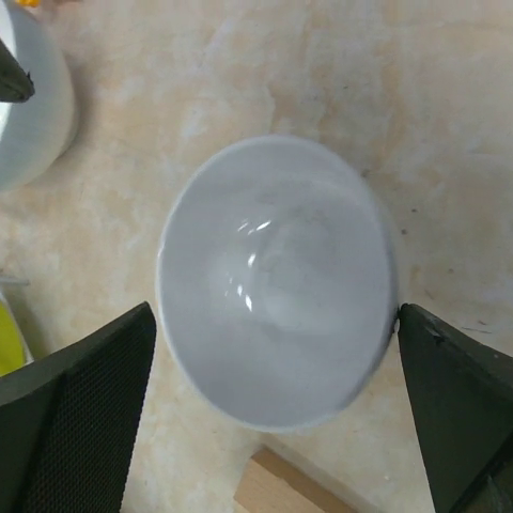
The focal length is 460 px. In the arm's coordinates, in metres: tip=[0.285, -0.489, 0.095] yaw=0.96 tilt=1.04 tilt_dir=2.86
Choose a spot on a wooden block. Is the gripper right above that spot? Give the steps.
Wooden block: pixel (277, 491)
Going straight down, the gripper lands at: (331, 312)
Offset right in the picture ≈ -0.034 m
Offset up in the picture ≈ -0.085 m
Picture right, in the arm's axes = (cos(yaw), sin(yaw)) = (cos(0.96), sin(0.96)) = (0.574, 0.819)
Picture up, in the arm's axes = (-sin(yaw), cos(yaw)) = (-0.819, 0.574)
Move = offset right × picture right + offset up × picture up = -0.034 × (0.574, 0.819) + (-0.085) × (-0.819, 0.574) = (0.050, -0.077) m
Target = tip + move = (0.285, -0.489) + (0.050, -0.077) = (0.335, -0.566) m
Distance to move = √(0.050² + (-0.077)²) = 0.092 m
Lined up (within 0.02 m)? 0.092 ≥ 0.02, so no
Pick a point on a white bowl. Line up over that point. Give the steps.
White bowl: pixel (277, 277)
Going straight down, the gripper lands at: (331, 312)
Offset right in the picture ≈ -0.025 m
Offset up in the picture ≈ 0.014 m
Picture right, in the arm's axes = (cos(yaw), sin(yaw)) = (cos(0.96), sin(0.96)) = (0.574, 0.819)
Picture up, in the arm's axes = (-sin(yaw), cos(yaw)) = (-0.819, 0.574)
Move = offset right × picture right + offset up × picture up = -0.025 × (0.574, 0.819) + 0.014 × (-0.819, 0.574) = (-0.026, -0.012) m
Target = tip + move = (0.285, -0.489) + (-0.026, -0.012) = (0.259, -0.501) m
Distance to move = √((-0.026)² + (-0.012)²) = 0.029 m
Lined up to begin with (within 0.02 m)? 0.029 ≥ 0.02, so no
